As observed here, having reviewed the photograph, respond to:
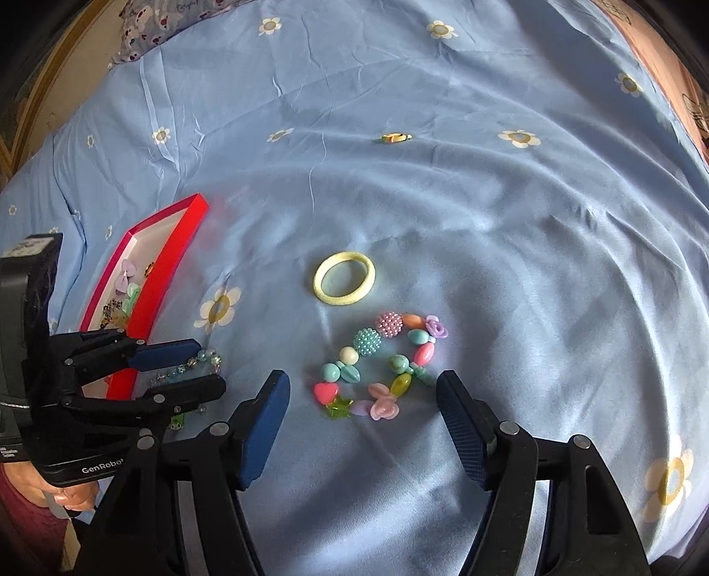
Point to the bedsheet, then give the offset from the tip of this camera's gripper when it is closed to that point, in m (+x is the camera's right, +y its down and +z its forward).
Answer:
(487, 221), offset (0.085, -0.092, 0.035)

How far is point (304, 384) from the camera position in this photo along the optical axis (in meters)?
0.136

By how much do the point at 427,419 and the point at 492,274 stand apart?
8.5cm

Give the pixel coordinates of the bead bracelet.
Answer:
(380, 363)

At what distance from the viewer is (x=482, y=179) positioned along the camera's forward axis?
17.5 centimetres

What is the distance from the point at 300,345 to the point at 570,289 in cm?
15.7

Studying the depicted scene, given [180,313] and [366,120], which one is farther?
[366,120]

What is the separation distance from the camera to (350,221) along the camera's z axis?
0.645ft

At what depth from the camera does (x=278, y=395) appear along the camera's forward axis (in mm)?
104

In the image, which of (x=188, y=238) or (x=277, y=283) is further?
(x=188, y=238)

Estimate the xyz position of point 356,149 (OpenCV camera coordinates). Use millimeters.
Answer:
(-4, -158, 247)

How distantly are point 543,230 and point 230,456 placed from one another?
7.92 inches

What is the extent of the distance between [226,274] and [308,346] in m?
0.123

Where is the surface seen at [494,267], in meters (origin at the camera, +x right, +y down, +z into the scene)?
(0.076, -0.021, 0.140)

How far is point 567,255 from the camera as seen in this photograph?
0.128m

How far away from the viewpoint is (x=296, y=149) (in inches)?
11.77

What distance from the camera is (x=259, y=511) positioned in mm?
96

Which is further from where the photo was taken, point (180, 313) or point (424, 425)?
point (180, 313)

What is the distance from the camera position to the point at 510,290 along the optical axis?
0.129m
